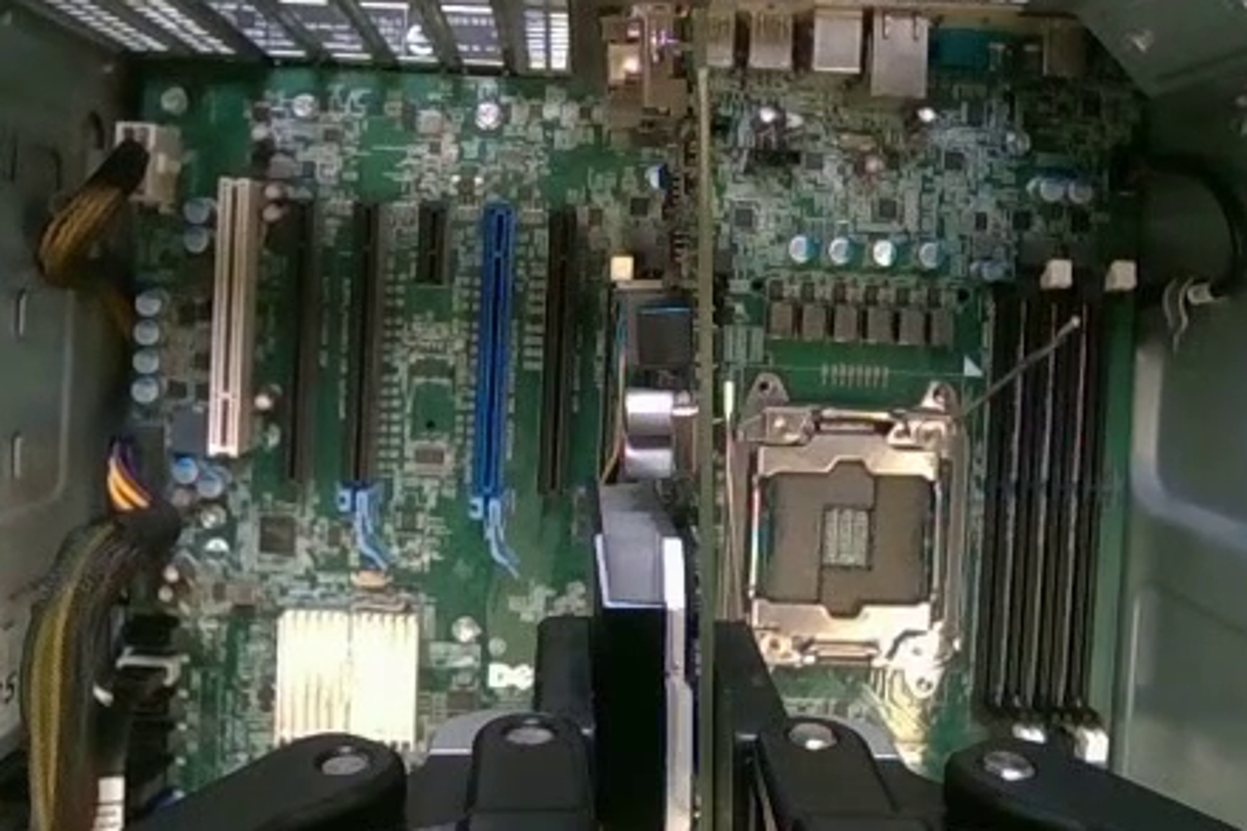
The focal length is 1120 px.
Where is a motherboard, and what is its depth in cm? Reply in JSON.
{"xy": [391, 269], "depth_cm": 35.4}
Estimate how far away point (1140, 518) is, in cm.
35.5
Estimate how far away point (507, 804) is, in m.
0.098
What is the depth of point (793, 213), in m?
0.356
